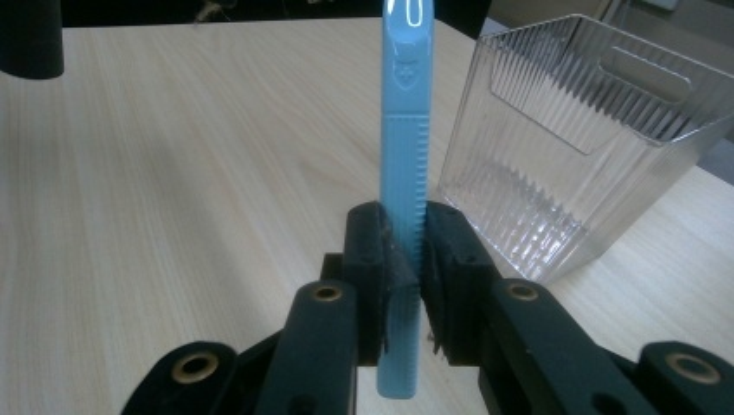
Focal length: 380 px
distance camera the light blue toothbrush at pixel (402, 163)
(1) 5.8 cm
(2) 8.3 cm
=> (2)
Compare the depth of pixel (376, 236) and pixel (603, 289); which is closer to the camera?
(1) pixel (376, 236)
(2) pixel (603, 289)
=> (1)
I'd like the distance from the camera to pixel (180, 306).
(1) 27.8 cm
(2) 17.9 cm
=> (2)
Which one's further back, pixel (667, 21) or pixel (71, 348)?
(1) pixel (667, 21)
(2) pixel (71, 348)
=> (1)
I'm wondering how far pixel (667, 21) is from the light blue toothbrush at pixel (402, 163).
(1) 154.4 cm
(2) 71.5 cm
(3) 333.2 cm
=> (1)
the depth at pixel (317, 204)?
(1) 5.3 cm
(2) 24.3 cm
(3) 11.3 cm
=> (2)
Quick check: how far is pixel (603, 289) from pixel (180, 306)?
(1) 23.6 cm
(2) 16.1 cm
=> (1)
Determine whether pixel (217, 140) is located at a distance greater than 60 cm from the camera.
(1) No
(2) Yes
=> (1)
